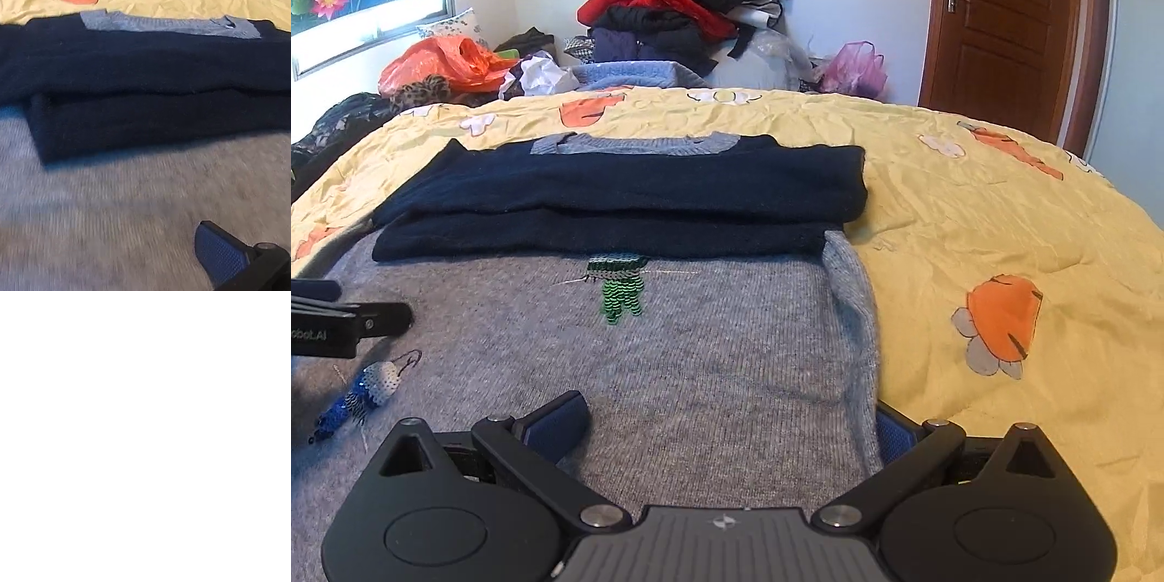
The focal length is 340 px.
<question>The small grey knit sweater seen at [91, 189]: more than 20 cm from the lens or not?</question>
<answer>no</answer>
<question>Estimate how far from the lens the spot at pixel [249, 192] is. Answer in a sentence.</question>
<answer>The camera sees the spot at pixel [249, 192] at a depth of 17.3 cm.</answer>
<question>What's the camera's distance to the spot at pixel [87, 110]? Answer in a sentence.</question>
<answer>From the viewpoint of this photo, the spot at pixel [87, 110] is 19.4 cm away.</answer>
<question>Distance from camera to the spot at pixel [156, 258]: does it exceed 30 cm?</question>
<answer>no</answer>
